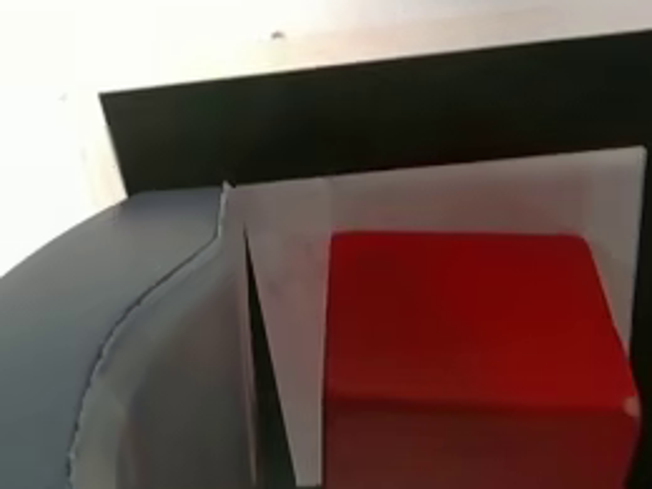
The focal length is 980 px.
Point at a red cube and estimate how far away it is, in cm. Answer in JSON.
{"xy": [477, 374], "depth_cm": 12.9}
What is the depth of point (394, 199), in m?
0.153
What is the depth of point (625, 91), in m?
0.138
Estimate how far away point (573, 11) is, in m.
0.132
